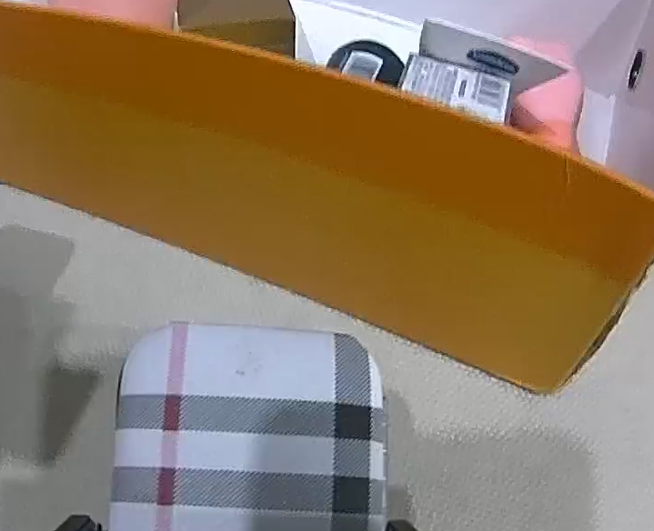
distance camera to the spot at (358, 395):
5.2 in
the spot at (417, 219) depth value:
8.0 in
the spot at (15, 408) ↔ the spot at (253, 188) distance:
5.1 in
the spot at (253, 188) distance to camera:
8.9 in
depth of the spot at (492, 226):
7.6 in
